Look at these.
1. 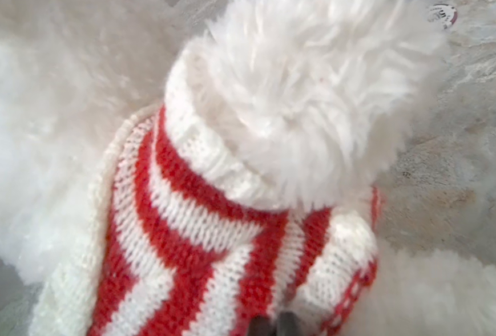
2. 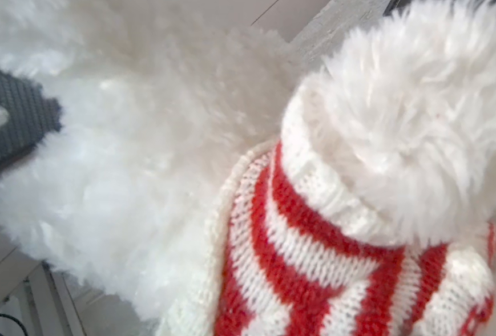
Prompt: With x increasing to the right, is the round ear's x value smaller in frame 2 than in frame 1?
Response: no

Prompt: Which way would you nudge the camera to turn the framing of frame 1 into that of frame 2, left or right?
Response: left

